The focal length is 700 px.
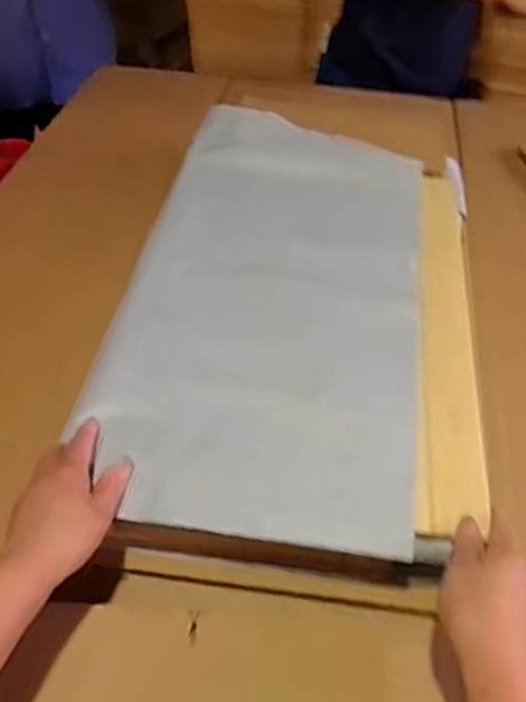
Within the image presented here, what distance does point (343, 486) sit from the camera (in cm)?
59.0

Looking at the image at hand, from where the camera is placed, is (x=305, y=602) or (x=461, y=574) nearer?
(x=461, y=574)

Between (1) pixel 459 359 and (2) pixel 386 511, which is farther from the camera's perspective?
(1) pixel 459 359

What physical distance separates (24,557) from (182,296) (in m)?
0.321

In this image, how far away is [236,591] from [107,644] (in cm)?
10.7

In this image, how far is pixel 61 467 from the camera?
0.546 metres

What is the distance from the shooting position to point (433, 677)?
1.725 feet

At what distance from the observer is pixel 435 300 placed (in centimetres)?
73.3

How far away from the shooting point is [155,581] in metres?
0.561

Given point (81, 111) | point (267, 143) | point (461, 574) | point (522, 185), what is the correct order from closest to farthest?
point (461, 574), point (267, 143), point (522, 185), point (81, 111)

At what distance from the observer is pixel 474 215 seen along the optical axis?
3.140ft

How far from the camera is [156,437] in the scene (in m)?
0.619

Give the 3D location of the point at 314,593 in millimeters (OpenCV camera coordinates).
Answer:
(42, 197, 568)

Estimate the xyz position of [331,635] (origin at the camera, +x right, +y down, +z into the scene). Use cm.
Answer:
(5.3, 22.2, 54.4)

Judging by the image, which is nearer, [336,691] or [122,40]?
[336,691]

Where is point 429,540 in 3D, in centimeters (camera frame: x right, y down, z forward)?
(13.1, 14.9, 54.8)

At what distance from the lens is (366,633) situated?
0.546 m

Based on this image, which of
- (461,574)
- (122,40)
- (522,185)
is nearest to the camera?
(461,574)

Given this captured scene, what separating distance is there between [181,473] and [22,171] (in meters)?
0.693

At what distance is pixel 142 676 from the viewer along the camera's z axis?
51.8 centimetres

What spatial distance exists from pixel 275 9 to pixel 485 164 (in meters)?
1.112

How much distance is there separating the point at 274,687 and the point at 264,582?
80 millimetres

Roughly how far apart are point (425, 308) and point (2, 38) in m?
1.147
